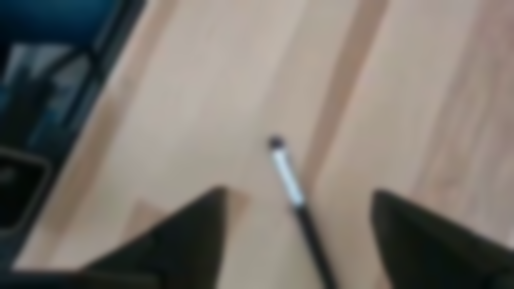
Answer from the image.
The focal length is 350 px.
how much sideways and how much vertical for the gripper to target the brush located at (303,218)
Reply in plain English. The lateral and vertical move bringing the gripper in line with the brush located at (303,218) is 0.006 metres to the right and 0.040 metres down.
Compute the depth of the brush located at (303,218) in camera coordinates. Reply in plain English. In this image, the depth of the brush located at (303,218) is roughly 0.174 metres.
